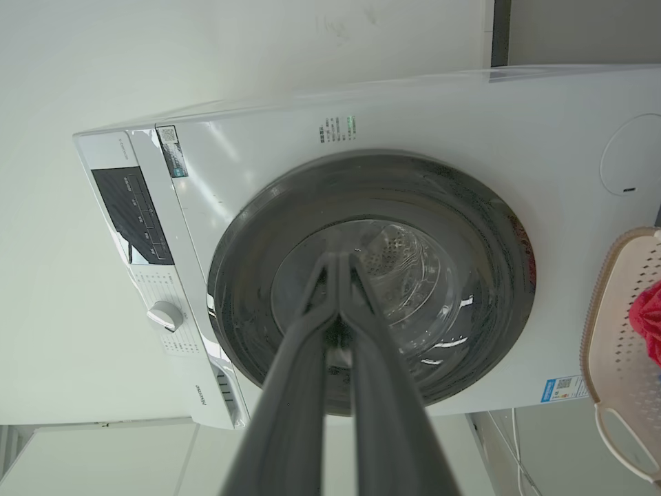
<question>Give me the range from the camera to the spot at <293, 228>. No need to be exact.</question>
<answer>Approx. 45 cm</answer>
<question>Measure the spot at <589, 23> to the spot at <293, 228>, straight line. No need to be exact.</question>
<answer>Approx. 69 cm</answer>
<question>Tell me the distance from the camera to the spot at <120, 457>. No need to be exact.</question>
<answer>Approx. 139 cm</answer>
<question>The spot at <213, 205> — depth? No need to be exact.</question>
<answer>Approx. 47 cm</answer>
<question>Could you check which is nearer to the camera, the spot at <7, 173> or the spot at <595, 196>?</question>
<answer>The spot at <595, 196></answer>
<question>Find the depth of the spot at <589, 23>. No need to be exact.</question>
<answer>Approx. 61 cm</answer>
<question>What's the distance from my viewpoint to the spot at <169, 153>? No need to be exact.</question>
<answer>Approx. 44 cm</answer>
